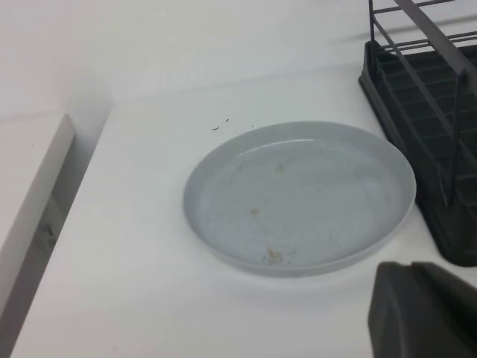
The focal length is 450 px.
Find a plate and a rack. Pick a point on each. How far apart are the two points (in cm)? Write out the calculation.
Plate: at (299, 198), depth ~ 39.9 cm
Rack: at (416, 104), depth ~ 44.7 cm
Gap in the image plane ~ 15.1 cm
Depth gap = 44.7 - 39.9 = 4.8 cm
Total distance = sqrt(gap in the image plane**2 + depth gap**2) = sqrt(15.1**2 + 4.8**2) = 15.8 cm
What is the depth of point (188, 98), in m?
0.587
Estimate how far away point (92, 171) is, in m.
0.484
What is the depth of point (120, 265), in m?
0.367
